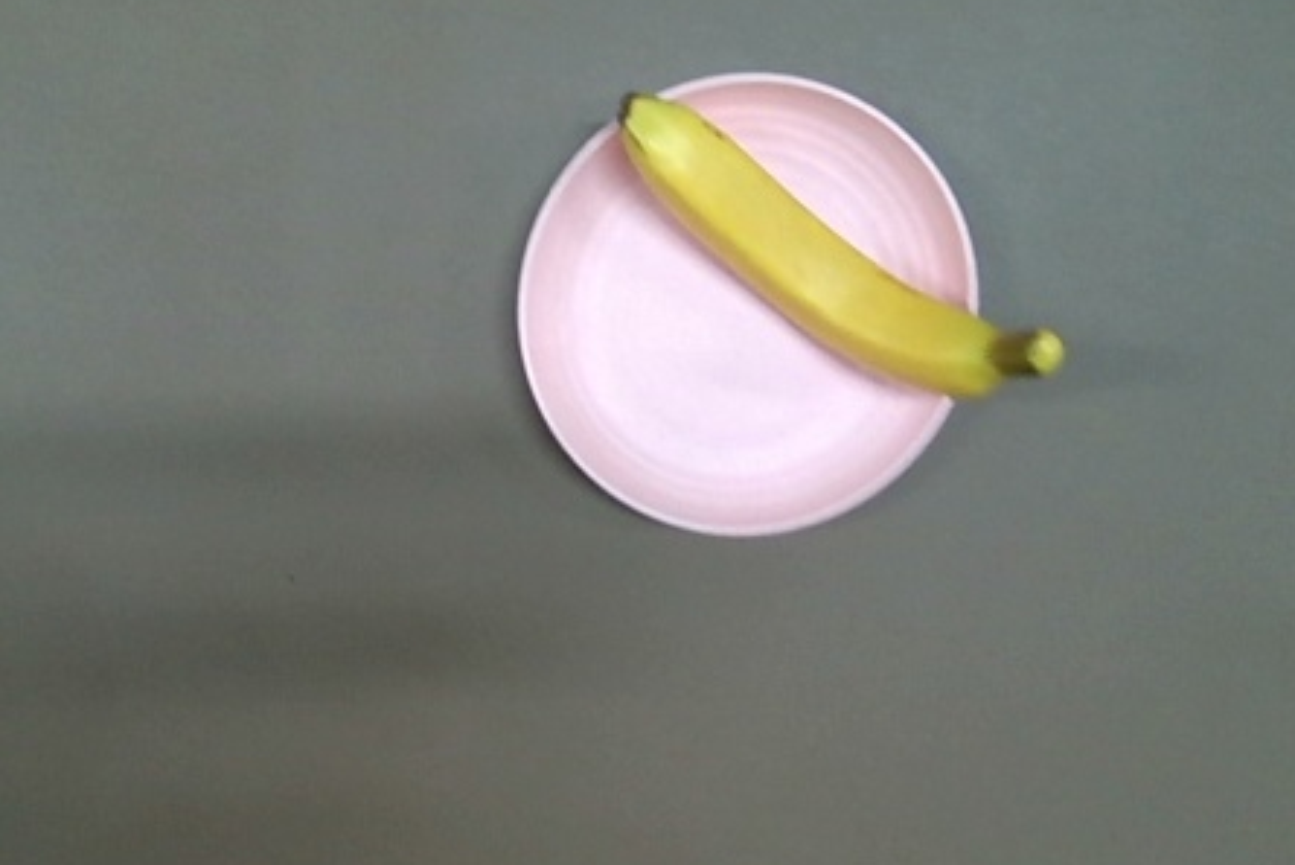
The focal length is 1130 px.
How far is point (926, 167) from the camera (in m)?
0.473
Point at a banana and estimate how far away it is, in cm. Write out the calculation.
Location: (772, 240)
Edge pixels: (623, 142), (1006, 380)
Size in the image = √((1006 - 623)² + (380 - 142)²) = 451 px
True size ≈ 18.8 cm
Distance = focal length × true size / size in the image = 1130 × 18.8 / 451 = 47.1 cm
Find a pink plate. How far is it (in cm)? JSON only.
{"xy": [708, 415], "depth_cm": 51.5}
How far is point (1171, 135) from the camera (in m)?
0.482
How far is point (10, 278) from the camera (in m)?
0.532
